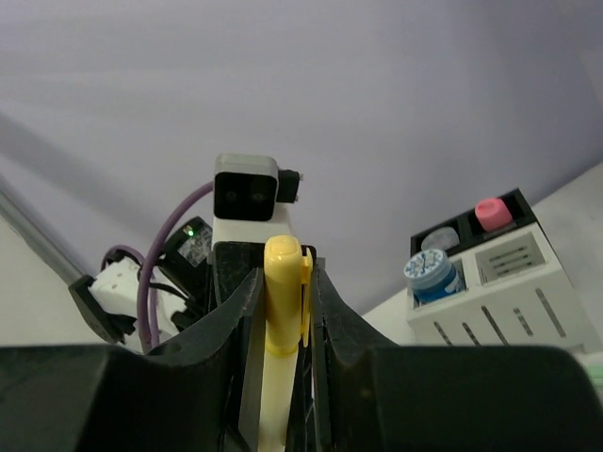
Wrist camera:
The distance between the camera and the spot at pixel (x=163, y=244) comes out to 302 mm.
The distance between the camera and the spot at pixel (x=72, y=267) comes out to 745 mm.
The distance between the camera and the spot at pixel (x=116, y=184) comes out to 717 mm.
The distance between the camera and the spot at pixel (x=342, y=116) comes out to 695 mm.
